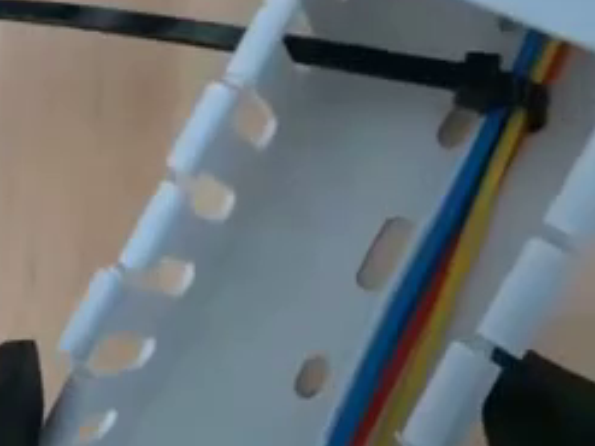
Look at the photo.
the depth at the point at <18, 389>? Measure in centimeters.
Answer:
Relative to the camera, the point at <18, 389> sits at a depth of 8.9 cm.
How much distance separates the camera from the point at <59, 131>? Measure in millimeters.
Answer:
The camera sees the point at <59, 131> at a depth of 172 mm.
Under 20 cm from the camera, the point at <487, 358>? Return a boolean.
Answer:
true
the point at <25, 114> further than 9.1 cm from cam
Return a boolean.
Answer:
true
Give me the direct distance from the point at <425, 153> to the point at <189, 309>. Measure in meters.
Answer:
The 3D distance between the point at <425, 153> and the point at <189, 309> comes to 0.044 m.
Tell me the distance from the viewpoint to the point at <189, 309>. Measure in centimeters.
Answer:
Along the camera's viewing axis, the point at <189, 309> is 11.7 cm out.
